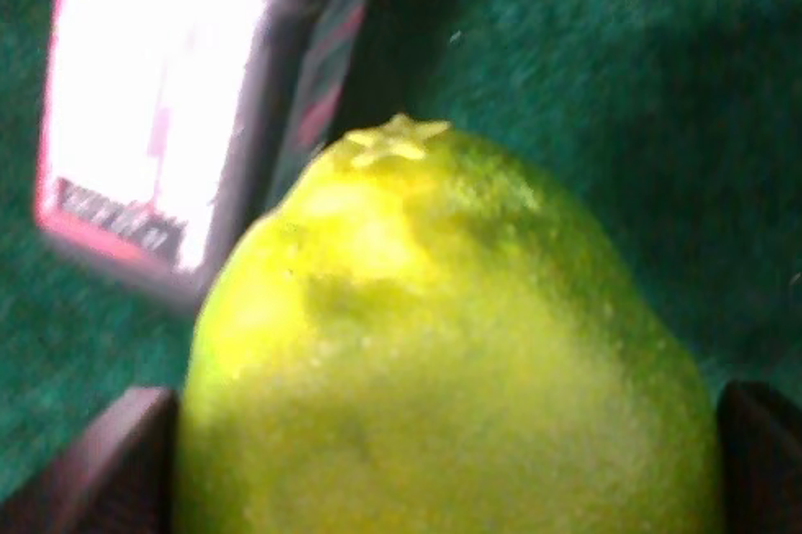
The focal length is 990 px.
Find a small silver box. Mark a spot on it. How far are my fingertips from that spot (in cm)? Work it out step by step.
Where the fingertips would meet: pixel (438, 455), depth ≈ 12.4 cm
Small silver box: pixel (182, 59), depth ≈ 15.6 cm
Ahead = object depth - fingertip depth = 15.6 - 12.4 = 3.2 cm
Right of the fingertips ≈ -3.9 cm
Down from the fingertips ≈ -5.4 cm
Straight-line distance = sqrt(ahead^2 + right^2 + down^2) = sqrt(3.2^2 + (-3.9)^2 + (-5.4)^2) = 7.4 cm
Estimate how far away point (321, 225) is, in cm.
10.0
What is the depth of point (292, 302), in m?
0.095
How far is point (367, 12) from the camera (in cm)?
19.1
